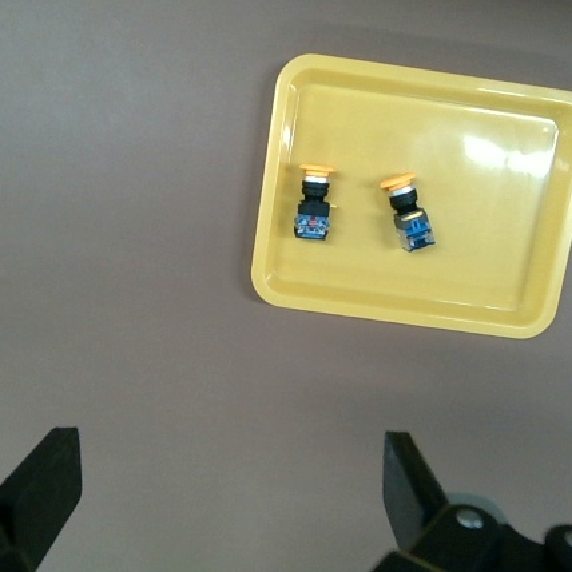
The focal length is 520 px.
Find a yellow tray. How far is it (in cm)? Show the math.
Pixel: (497, 151)
Endpoints: (405, 322), (440, 72)
Size in pixels = sqrt((440 - 405)**2 + (322 - 72)**2) = 252 px
True size ~ 26.6 cm
Depth = focal length * true size / size in pixels = 520 * 26.6 / 252 = 54.9 cm
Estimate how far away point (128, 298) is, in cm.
58.5
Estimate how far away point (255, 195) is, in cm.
56.8
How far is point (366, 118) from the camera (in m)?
0.557
